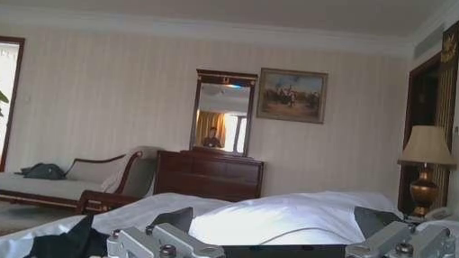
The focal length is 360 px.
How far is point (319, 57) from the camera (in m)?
4.053
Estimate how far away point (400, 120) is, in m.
3.935
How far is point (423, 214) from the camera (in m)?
2.633
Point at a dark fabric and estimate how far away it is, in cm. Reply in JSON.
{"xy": [40, 170], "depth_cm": 387.9}
